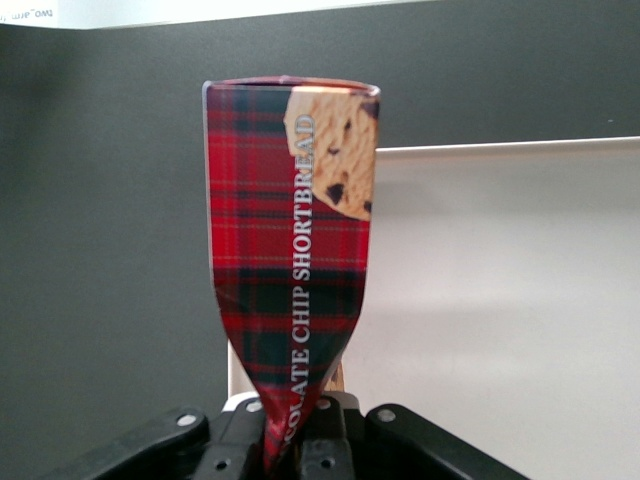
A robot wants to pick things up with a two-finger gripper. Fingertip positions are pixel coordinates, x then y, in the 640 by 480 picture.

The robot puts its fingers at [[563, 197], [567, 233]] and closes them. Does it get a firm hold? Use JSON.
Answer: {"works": false, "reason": "misses"}

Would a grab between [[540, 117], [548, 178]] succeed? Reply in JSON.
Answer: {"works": true}

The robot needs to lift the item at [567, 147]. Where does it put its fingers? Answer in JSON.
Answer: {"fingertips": [[538, 128], [541, 166]]}

